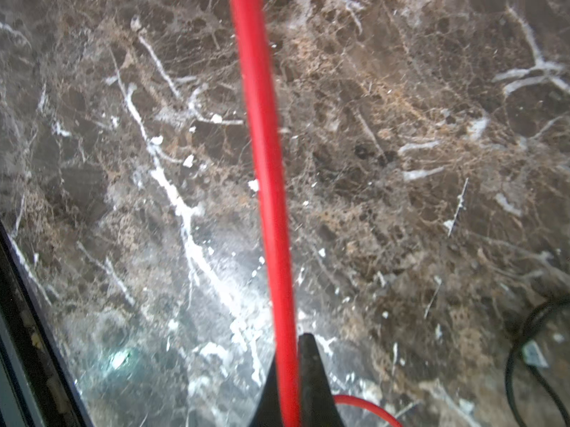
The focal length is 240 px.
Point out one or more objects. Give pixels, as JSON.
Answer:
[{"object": "red cable", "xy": [262, 148]}]

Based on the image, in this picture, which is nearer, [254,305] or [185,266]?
[254,305]

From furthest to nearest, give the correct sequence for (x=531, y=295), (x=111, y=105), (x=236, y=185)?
(x=111, y=105)
(x=236, y=185)
(x=531, y=295)

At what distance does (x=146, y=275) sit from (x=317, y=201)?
149 millimetres

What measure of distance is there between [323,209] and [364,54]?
107 millimetres

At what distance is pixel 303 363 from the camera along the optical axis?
3.03 inches

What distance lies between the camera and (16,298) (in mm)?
246

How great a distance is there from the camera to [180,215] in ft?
0.65

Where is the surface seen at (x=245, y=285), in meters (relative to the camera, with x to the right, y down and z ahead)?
(-0.028, 0.048, 0.174)

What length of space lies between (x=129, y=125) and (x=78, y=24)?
0.14 m

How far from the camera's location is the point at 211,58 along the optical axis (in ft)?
0.67

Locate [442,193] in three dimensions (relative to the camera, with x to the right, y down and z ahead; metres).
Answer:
(0.097, -0.011, 0.142)

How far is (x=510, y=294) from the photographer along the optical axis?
127 millimetres

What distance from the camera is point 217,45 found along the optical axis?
8.05 inches

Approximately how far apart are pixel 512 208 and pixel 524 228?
0.038 feet

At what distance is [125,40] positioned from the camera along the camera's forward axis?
238 mm

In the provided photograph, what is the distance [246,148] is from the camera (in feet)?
0.61

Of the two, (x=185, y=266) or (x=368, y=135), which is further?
(x=185, y=266)
